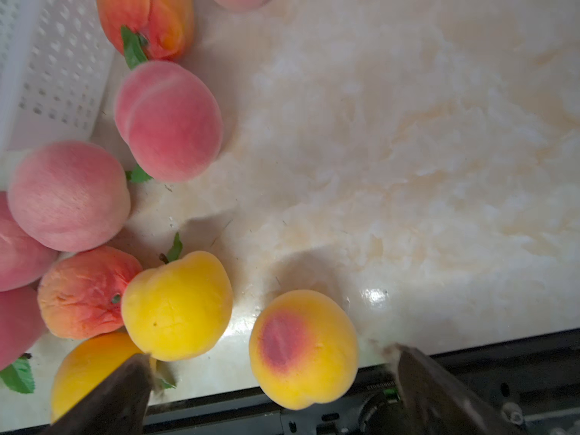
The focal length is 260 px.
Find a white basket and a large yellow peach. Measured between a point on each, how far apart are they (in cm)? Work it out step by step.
White basket: pixel (15, 59), depth ≈ 14.8 cm
Large yellow peach: pixel (304, 344), depth ≈ 17.1 cm
Gap across the image ≈ 23.7 cm
Depth gap = 17.1 − 14.8 = 2.3 cm
Straight-line distance = √(gap across the image² + depth gap²) = √(23.7² + 2.3²) = 23.8 cm
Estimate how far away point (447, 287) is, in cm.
22.9
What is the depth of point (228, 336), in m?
0.251
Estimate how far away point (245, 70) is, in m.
0.239
